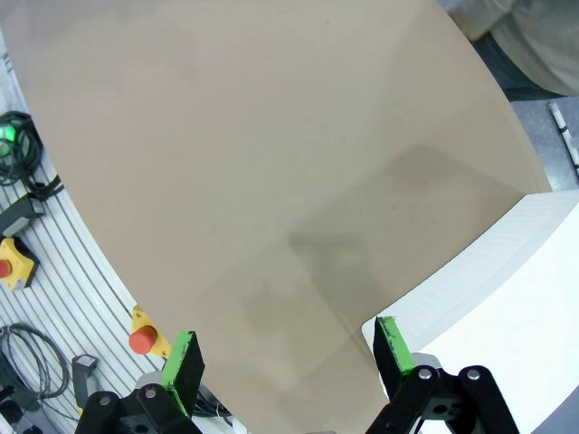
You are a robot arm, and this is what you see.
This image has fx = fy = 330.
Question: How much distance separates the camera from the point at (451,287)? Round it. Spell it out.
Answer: thirty-two centimetres

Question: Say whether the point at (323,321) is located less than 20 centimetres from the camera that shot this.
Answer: nope

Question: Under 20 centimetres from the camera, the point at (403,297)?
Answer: nope

